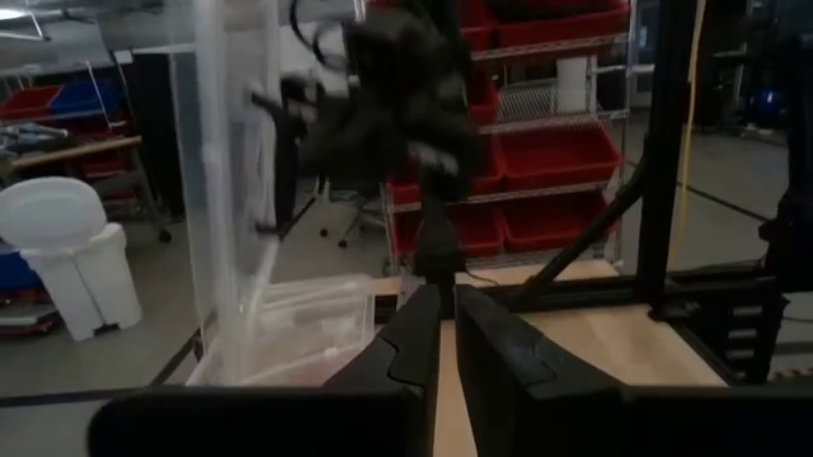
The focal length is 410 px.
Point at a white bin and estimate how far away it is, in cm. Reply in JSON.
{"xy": [69, 259], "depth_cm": 217.8}
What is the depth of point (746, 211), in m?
3.018
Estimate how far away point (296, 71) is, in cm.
35.6
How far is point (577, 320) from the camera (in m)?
0.693
